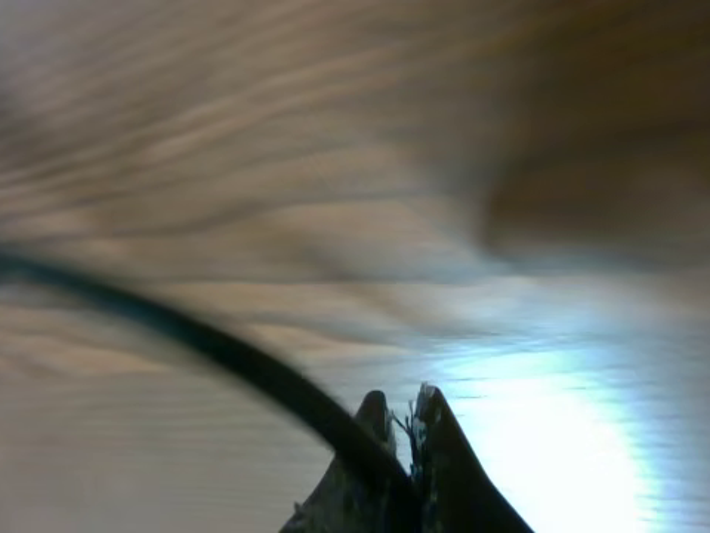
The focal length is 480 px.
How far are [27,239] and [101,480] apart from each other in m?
0.120

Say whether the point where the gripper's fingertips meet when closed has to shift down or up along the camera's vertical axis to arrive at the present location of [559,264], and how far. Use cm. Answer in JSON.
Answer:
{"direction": "up", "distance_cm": 3.5}

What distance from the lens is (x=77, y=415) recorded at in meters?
0.235

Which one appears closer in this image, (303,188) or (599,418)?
(599,418)

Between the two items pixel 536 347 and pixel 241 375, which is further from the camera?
pixel 241 375

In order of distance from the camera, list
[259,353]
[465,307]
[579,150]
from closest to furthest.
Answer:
[579,150] → [465,307] → [259,353]

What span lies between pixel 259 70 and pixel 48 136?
0.337ft

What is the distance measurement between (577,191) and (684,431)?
0.223 ft

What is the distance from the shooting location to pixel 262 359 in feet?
0.572

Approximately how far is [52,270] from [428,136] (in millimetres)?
176

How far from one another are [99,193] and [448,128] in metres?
0.137

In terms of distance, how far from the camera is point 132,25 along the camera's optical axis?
0.161m

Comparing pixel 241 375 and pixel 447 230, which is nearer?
pixel 447 230

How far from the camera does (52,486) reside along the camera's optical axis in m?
0.263

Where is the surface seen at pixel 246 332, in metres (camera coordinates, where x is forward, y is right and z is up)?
(0.174, -0.038, -0.023)

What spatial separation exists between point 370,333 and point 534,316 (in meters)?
0.051

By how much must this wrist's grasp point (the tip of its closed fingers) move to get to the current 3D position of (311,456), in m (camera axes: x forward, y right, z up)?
(0.082, -0.023, -0.035)

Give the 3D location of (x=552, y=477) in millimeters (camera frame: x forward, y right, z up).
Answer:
(136, 58, -62)

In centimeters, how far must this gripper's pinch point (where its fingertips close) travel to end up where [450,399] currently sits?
5.5

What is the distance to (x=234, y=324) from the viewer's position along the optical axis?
17.6 centimetres

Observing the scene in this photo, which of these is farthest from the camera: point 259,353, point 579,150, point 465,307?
point 259,353

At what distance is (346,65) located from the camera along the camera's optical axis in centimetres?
13.2

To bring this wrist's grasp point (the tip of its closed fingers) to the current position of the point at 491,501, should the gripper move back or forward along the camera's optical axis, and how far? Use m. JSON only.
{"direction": "back", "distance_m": 0.038}

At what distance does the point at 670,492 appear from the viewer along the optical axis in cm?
12.2

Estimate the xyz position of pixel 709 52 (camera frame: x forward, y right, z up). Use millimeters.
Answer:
(95, 75, 45)

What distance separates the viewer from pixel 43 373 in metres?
0.238

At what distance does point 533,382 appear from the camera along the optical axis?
13.2 centimetres
